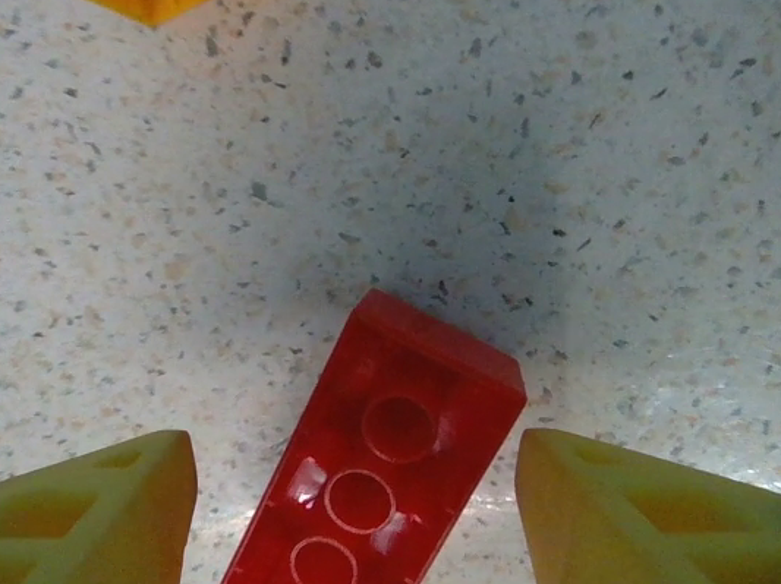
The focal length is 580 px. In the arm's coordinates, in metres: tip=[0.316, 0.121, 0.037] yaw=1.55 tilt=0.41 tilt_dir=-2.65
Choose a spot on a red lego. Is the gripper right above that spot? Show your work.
Red lego: pixel (413, 406)
Going straight down, the gripper lands at: (361, 446)
Gap right in the image: about 0.009 m
Gap up in the image: about 0.008 m
Image right, in the arm's axes = (cos(yaw), sin(yaw)) = (cos(1.55), sin(1.55)) = (0.021, 1.000)
Image up, in the arm's axes = (-sin(yaw), cos(yaw)) = (-1.000, 0.021)
Move = gap right * image right + gap up * image up = 0.009 * (0.021, 1.000) + 0.008 * (-1.000, 0.021) = (-0.008, 0.009) m
New position = tip + move = (0.316, 0.121) + (-0.008, 0.009) = (0.308, 0.130) m
Distance to move = sqrt((-0.008)^2 + 0.009^2) = 0.012 m
Lined up (within 0.02 m)? 0.012 < 0.02, so yes
